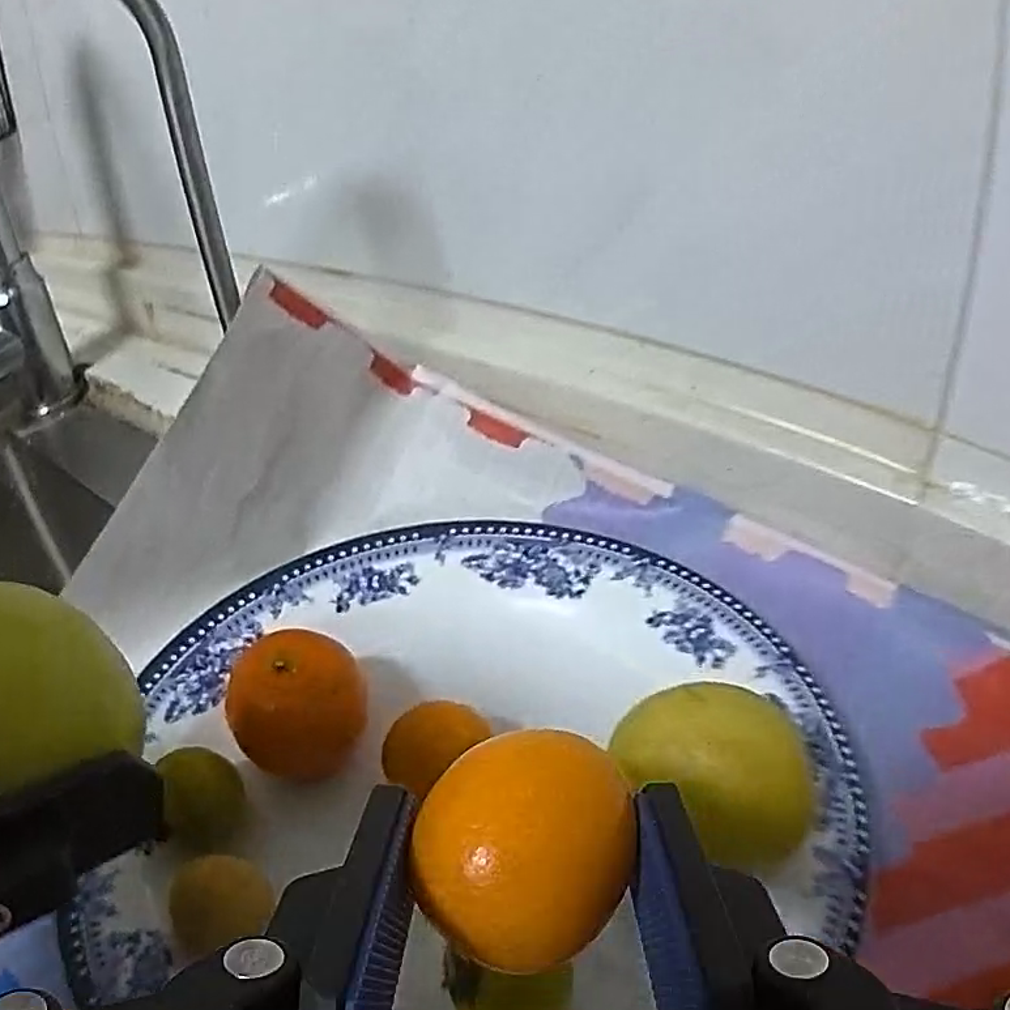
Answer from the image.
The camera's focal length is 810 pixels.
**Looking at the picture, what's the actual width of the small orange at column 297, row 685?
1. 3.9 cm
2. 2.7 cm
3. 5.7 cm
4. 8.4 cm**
1

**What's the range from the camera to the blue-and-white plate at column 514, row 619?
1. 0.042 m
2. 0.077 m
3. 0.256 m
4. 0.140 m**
3

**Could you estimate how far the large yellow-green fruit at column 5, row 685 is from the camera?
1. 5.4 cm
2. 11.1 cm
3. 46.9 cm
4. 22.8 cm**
2

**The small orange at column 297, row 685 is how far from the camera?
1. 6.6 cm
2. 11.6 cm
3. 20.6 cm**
3

